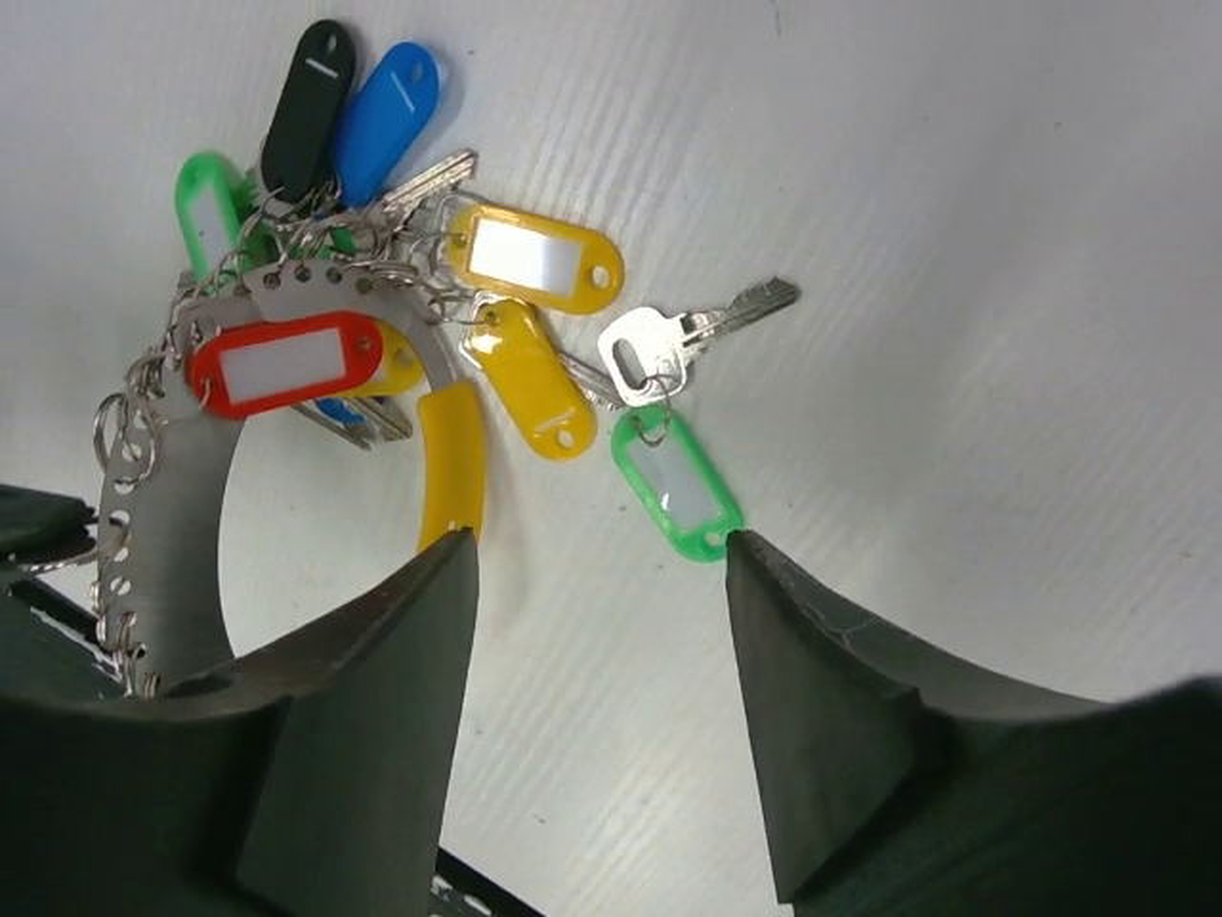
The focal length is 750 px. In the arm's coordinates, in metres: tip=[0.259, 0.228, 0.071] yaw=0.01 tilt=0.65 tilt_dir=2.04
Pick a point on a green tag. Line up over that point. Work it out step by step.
Green tag: at (673, 476)
Going straight down, the gripper lands at: (675, 454)
Offset right in the picture ≈ 0.000 m
Offset up in the picture ≈ -0.007 m
Picture right, in the arm's axes = (cos(yaw), sin(yaw)) = (cos(0.01), sin(0.01)) = (1.000, 0.010)
Picture up, in the arm's axes = (-sin(yaw), cos(yaw)) = (-0.010, 1.000)
Move = offset right × picture right + offset up × picture up = 0.000 × (1.000, 0.010) + (-0.007) × (-0.010, 1.000) = (0.000, -0.007) m
Goal = tip + move = (0.259, 0.228) + (0.000, -0.007) = (0.259, 0.221) m
Length of the move = √(0.000² + (-0.007)²) = 0.007 m
Lined up to begin with (within 0.02 m)? 0.007 < 0.02, so yes
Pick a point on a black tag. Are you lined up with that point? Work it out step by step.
Black tag: at (294, 163)
Going straight down, the gripper lands at: (675, 454)
Offset right in the picture ≈ -0.106 m
Offset up in the picture ≈ 0.077 m
Picture right, in the arm's axes = (cos(yaw), sin(yaw)) = (cos(0.01), sin(0.01)) = (1.000, 0.010)
Picture up, in the arm's axes = (-sin(yaw), cos(yaw)) = (-0.010, 1.000)
Move = offset right × picture right + offset up × picture up = -0.106 × (1.000, 0.010) + 0.077 × (-0.010, 1.000) = (-0.107, 0.076) m
Goal = tip + move = (0.259, 0.228) + (-0.107, 0.076) = (0.152, 0.304) m
Length of the move = √((-0.107)² + 0.076²) = 0.131 m
Lined up (within 0.02 m)? 0.131 ≥ 0.02, so no
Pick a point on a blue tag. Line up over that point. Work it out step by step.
Blue tag: at (392, 106)
Going straight down, the gripper lands at: (675, 454)
Offset right in the picture ≈ -0.075 m
Offset up in the picture ≈ 0.090 m
Picture right, in the arm's axes = (cos(yaw), sin(yaw)) = (cos(0.01), sin(0.01)) = (1.000, 0.010)
Picture up, in the arm's axes = (-sin(yaw), cos(yaw)) = (-0.010, 1.000)
Move = offset right × picture right + offset up × picture up = -0.075 × (1.000, 0.010) + 0.090 × (-0.010, 1.000) = (-0.076, 0.089) m
Goal = tip + move = (0.259, 0.228) + (-0.076, 0.089) = (0.183, 0.317) m
Length of the move = √((-0.076)² + 0.089²) = 0.117 m
Lined up to begin with (within 0.02 m)? 0.117 ≥ 0.02, so no
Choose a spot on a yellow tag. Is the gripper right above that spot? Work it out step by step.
Yellow tag: at (510, 253)
Going straight down, the gripper lands at: (675, 454)
Offset right in the picture ≈ -0.044 m
Offset up in the picture ≈ 0.053 m
Picture right, in the arm's axes = (cos(yaw), sin(yaw)) = (cos(0.01), sin(0.01)) = (1.000, 0.010)
Picture up, in the arm's axes = (-sin(yaw), cos(yaw)) = (-0.010, 1.000)
Move = offset right × picture right + offset up × picture up = -0.044 × (1.000, 0.010) + 0.053 × (-0.010, 1.000) = (-0.045, 0.053) m
Goal = tip + move = (0.259, 0.228) + (-0.045, 0.053) = (0.214, 0.281) m
Length of the move = √((-0.045)² + 0.053²) = 0.070 m
Lined up (within 0.02 m)? 0.070 ≥ 0.02, so no
